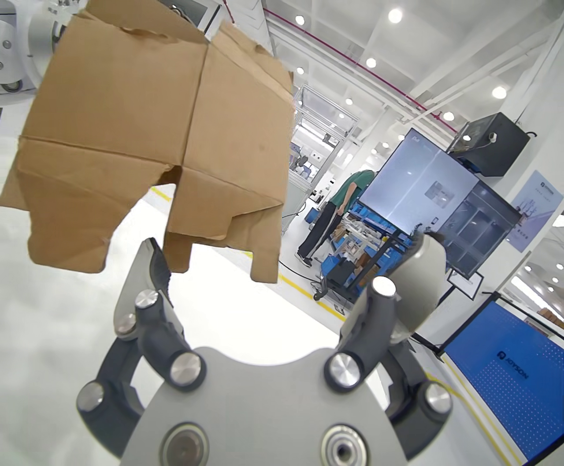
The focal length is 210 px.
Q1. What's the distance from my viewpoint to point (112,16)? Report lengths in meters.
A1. 0.117 m from the camera.

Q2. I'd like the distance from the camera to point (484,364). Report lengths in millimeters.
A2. The depth is 2342 mm.

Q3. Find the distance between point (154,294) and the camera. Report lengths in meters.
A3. I'd estimate 0.084 m.

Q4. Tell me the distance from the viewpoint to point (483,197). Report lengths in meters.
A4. Close to 2.074 m.

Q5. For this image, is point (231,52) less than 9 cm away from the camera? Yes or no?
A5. no

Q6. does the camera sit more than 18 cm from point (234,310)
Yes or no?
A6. yes

